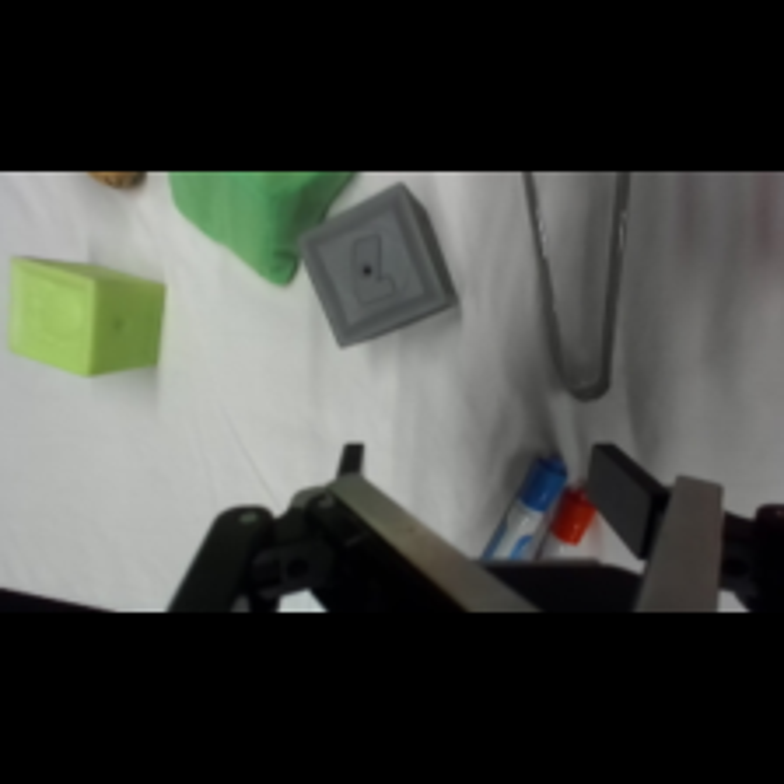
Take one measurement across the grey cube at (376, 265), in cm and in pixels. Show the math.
Physical size ≈ 5.6 cm
Edge pixels: (353, 207), (401, 327)
Apparent size = √((401 − 353)² + (327 − 207)²) = 129 px
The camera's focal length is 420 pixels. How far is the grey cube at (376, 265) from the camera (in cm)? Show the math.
Distance = focal length × physical size / apparent size = 420 × 5.6 / 129 = 18.2 cm
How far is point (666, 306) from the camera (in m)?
0.210
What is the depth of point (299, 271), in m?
0.250
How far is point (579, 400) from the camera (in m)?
0.229
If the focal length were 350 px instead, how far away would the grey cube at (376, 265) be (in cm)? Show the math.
Distance = focal length × physical size / apparent size = 350 × 5.6 / 129 = 15.2 cm
